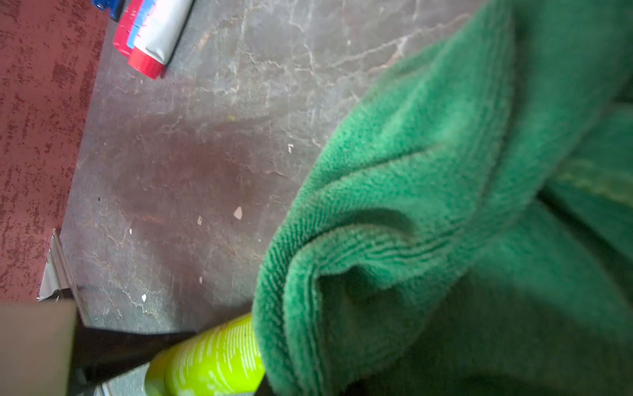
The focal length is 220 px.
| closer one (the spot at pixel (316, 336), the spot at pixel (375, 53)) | The spot at pixel (316, 336) |
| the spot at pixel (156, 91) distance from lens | 268 mm |
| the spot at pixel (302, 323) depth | 63 mm |
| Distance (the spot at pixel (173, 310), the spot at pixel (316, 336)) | 190 mm |
